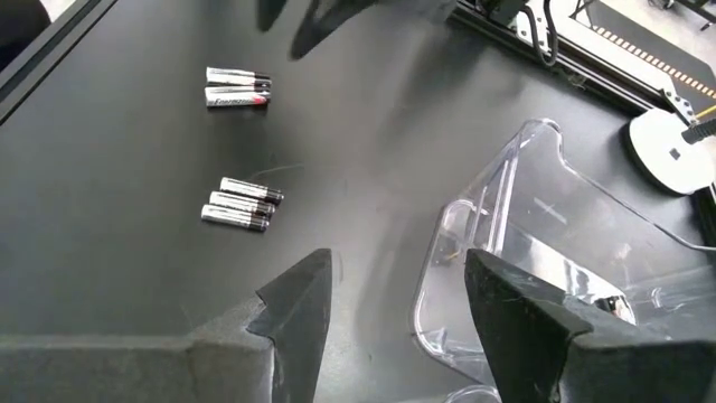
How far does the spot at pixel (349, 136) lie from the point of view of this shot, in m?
0.325m
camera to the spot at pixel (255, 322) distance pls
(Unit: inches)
2.5in
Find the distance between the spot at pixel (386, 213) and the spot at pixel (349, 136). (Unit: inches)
3.1in
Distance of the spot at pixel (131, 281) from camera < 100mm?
no
